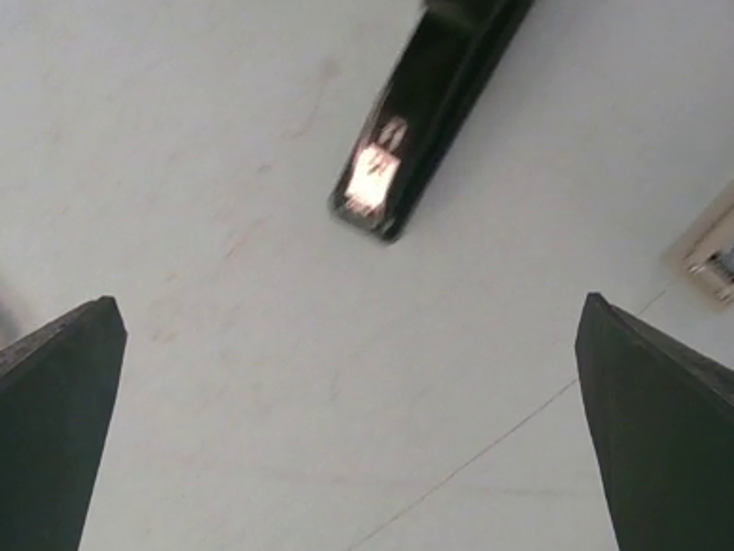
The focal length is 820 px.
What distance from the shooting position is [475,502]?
336mm

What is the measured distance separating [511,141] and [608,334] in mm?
222

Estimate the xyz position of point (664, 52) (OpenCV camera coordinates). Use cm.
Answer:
(12.6, -9.5, 34.3)

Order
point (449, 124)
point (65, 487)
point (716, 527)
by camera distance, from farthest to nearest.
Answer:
point (449, 124), point (65, 487), point (716, 527)

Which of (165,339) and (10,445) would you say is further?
(165,339)

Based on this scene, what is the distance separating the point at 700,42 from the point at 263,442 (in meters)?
0.250

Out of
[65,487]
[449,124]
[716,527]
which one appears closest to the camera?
[716,527]

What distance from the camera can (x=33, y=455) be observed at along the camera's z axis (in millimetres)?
109

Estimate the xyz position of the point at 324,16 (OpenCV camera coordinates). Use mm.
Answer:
(-19, -115, 357)

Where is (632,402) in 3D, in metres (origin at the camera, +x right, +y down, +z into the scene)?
(0.039, 0.019, 0.122)

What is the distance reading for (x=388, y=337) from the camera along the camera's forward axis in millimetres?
344

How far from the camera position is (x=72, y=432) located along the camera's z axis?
124mm

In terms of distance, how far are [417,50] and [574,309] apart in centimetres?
12.4

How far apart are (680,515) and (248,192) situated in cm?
27.2

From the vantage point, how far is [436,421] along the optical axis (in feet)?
1.114

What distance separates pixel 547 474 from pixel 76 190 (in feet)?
0.773

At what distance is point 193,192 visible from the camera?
356 millimetres

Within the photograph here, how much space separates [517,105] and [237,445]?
18.6 cm

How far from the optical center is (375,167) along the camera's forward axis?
30.9 centimetres

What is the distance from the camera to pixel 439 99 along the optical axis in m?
0.299

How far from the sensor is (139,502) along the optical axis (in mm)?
348

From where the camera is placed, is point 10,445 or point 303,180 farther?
point 303,180

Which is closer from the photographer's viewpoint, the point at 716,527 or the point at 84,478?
the point at 716,527
